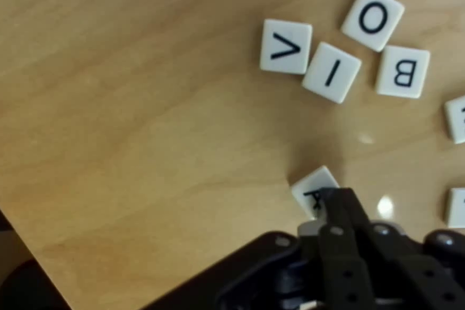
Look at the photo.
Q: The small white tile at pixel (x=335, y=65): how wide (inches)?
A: 0.7 inches.
